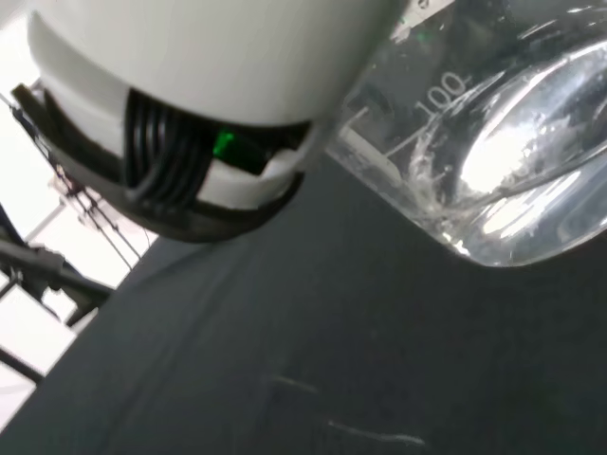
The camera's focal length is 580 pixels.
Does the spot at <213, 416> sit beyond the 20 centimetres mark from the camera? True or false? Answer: true
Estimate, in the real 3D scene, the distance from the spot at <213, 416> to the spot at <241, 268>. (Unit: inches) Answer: Going straight from the spot at <213, 416> to the spot at <241, 268> covers 6.5 inches.
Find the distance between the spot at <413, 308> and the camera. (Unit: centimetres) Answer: From where the picture was taken, the spot at <413, 308> is about 28.6 centimetres away.
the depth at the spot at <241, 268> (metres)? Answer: The spot at <241, 268> sits 0.475 metres from the camera.
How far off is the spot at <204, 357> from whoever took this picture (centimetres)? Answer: The camera is separated from the spot at <204, 357> by 39.3 centimetres.
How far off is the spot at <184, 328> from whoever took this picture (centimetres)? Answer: From where the picture was taken, the spot at <184, 328> is about 45.6 centimetres away.
